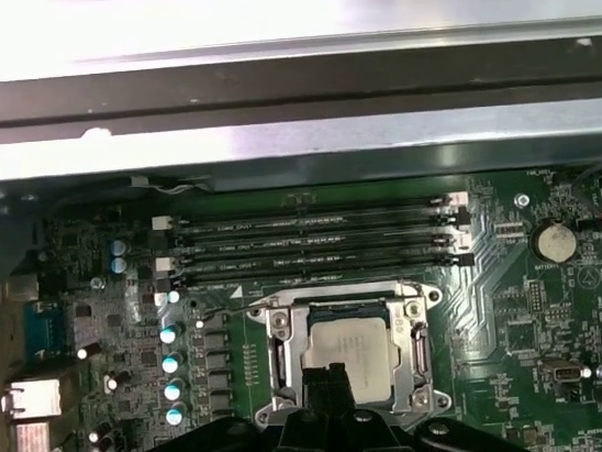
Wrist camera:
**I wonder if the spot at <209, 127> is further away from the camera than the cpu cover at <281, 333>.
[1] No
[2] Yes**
[1] No

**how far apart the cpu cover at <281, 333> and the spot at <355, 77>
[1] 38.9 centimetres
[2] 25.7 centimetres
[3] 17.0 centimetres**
[3] 17.0 centimetres

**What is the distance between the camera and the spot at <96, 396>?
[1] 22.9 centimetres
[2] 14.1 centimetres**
[1] 22.9 centimetres

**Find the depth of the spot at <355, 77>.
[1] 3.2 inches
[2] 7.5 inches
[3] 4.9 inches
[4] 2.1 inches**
[1] 3.2 inches

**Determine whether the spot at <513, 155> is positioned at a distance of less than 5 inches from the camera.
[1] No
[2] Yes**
[1] No

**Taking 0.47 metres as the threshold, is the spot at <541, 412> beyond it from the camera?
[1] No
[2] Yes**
[1] No

